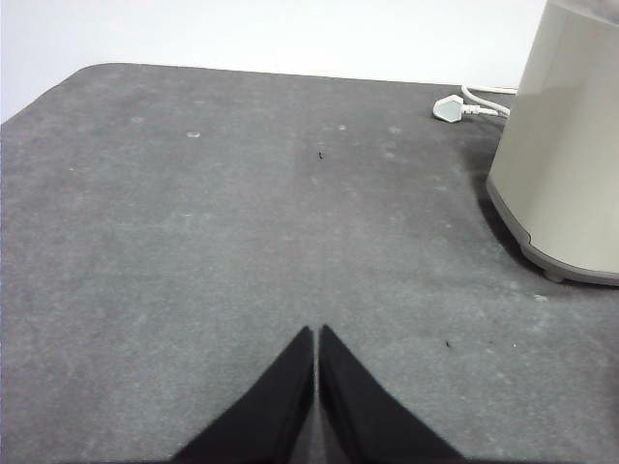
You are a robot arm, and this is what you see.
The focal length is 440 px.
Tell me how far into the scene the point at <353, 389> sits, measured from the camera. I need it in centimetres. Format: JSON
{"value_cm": 8.9}
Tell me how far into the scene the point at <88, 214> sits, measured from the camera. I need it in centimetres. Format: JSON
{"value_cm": 35.8}
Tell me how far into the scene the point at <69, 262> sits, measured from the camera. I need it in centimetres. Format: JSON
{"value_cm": 30.9}
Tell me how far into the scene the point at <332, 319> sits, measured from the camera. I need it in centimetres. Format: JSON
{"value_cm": 28.3}
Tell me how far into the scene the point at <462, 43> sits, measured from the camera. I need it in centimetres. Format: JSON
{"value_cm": 68.9}
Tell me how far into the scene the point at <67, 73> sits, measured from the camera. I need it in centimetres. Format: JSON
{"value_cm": 69.1}
